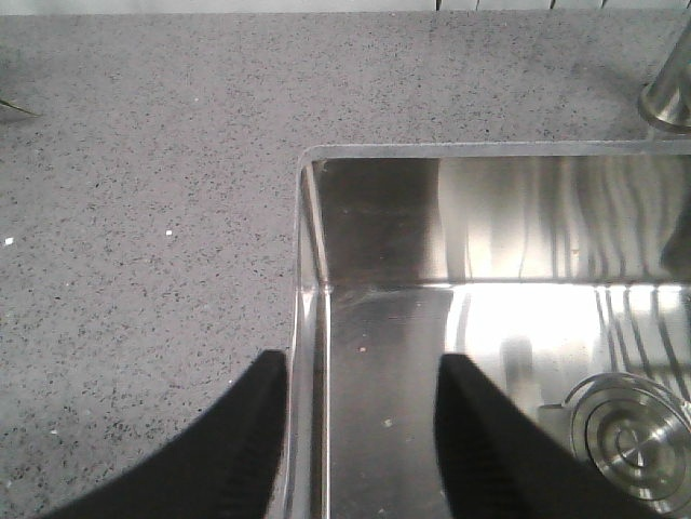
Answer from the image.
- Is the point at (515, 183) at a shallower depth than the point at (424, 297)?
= Yes.
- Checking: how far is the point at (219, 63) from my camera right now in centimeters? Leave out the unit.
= 46.1
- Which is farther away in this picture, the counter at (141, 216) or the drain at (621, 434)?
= drain
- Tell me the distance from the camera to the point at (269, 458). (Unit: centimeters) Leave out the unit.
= 9.8
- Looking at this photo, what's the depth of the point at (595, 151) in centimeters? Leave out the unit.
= 41.3
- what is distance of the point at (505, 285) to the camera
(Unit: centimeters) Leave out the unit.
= 56.6
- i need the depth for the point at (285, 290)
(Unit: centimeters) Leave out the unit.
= 33.8
